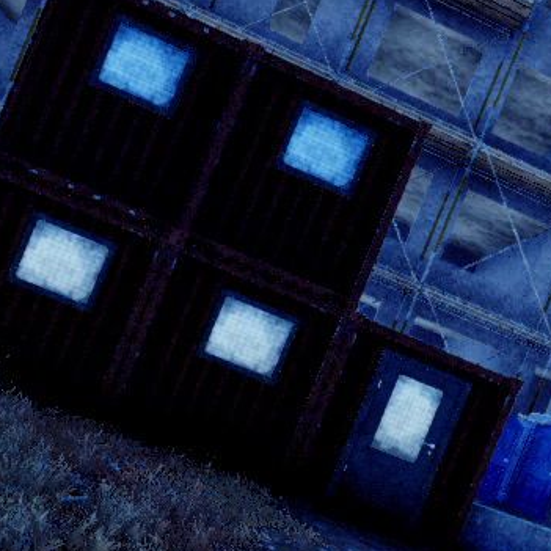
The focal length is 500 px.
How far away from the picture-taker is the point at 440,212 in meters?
14.3

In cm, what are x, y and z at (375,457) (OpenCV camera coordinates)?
(134, 243, 628)

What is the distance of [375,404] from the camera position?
6.35m

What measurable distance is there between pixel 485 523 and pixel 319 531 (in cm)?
266

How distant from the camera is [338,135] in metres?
6.75

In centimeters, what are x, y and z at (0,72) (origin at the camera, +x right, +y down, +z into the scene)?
(-717, -523, 1564)

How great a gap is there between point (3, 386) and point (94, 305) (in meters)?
1.48

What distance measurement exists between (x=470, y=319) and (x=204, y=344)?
10.1 m

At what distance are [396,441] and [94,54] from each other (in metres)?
6.20

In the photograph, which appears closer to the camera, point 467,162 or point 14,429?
point 14,429

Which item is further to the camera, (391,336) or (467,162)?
(467,162)

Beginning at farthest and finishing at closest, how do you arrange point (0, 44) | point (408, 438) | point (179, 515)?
point (0, 44)
point (408, 438)
point (179, 515)

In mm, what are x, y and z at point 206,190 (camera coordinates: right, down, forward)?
(-808, -1011, 6748)

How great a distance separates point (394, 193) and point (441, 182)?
29.2 feet

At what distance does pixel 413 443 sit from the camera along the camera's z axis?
6.28 m

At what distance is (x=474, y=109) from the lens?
14.8m

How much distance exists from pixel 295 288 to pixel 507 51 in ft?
39.1

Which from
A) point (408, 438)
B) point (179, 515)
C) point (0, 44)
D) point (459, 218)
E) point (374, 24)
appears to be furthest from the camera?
point (0, 44)

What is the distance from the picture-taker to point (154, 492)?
4.68 meters

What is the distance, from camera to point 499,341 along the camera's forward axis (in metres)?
14.0

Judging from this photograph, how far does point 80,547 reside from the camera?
149 inches

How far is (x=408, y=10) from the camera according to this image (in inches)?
600

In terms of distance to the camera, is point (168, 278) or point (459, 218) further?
point (459, 218)
